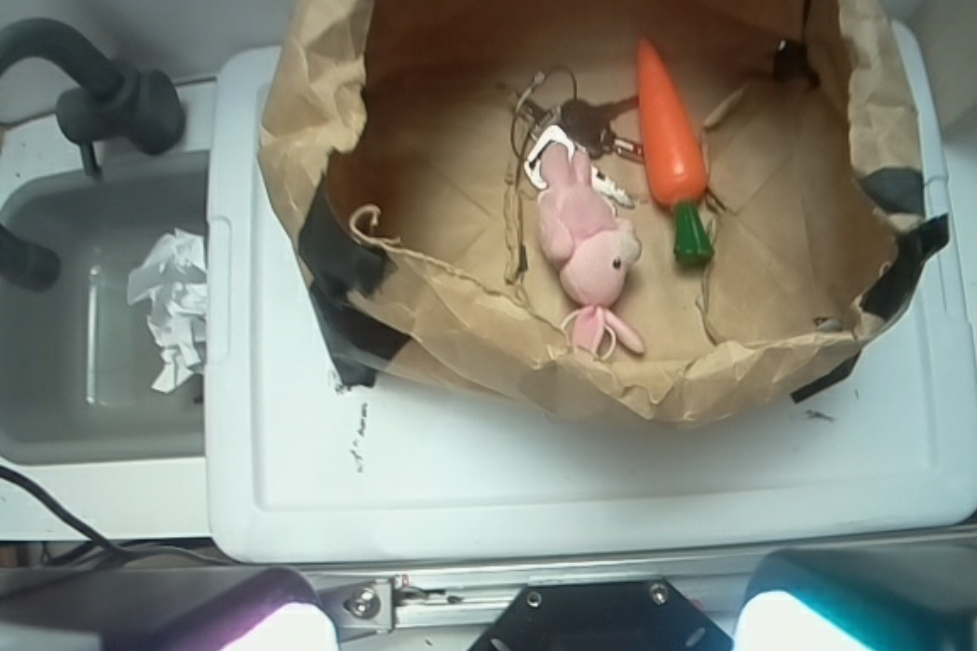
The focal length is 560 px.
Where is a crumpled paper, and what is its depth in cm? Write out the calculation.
Pixel: (173, 302)
Endpoints: (167, 233), (167, 392)
Span in pixels = 392 − 233 = 159 px
Physical span ≈ 9.5 cm
Distance from the camera = focal length × physical span / span in pixels = 560 × 9.5 / 159 = 33.5 cm
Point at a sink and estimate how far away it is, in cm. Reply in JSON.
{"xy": [85, 414], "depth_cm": 33.8}
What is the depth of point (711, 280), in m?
0.288
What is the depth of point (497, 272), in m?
0.289
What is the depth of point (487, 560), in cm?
28.3
